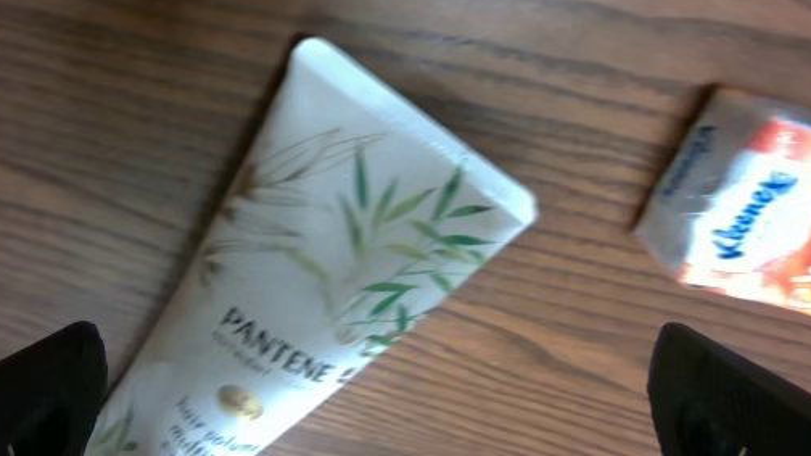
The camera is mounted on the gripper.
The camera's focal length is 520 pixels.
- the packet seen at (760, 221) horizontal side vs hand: right
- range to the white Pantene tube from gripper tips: 4.5 centimeters
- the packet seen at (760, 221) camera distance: 13.6 centimeters
